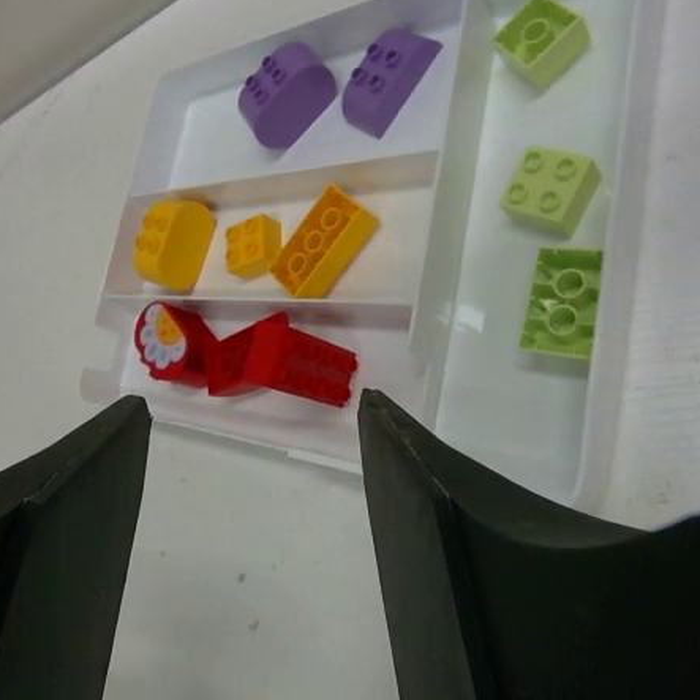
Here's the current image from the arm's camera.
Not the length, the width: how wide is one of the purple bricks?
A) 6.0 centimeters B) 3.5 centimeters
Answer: A
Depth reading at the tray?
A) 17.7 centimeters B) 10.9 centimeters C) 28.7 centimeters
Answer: C
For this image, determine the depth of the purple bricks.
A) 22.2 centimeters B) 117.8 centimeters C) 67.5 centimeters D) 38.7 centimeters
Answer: D
